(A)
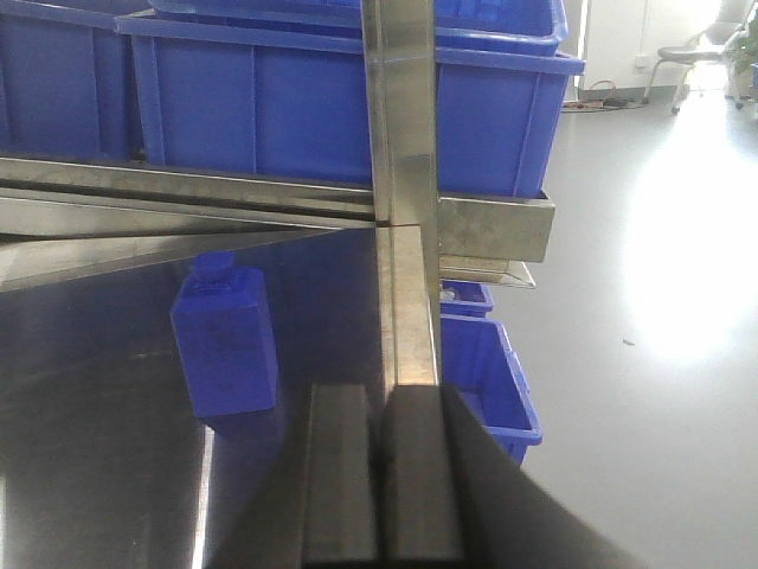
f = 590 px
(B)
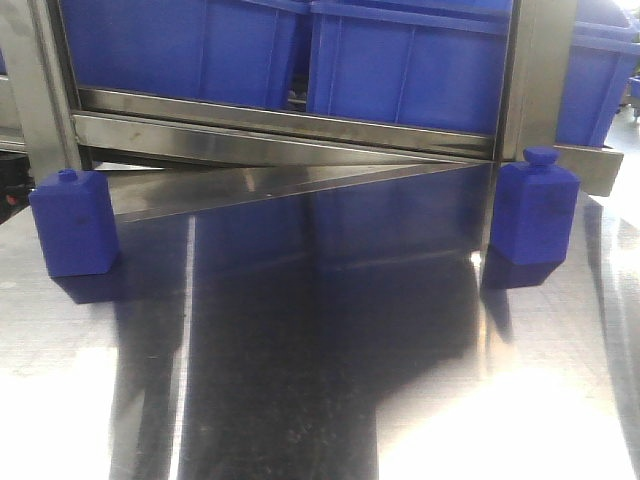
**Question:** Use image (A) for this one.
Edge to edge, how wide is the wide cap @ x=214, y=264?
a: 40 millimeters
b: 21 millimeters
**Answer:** b

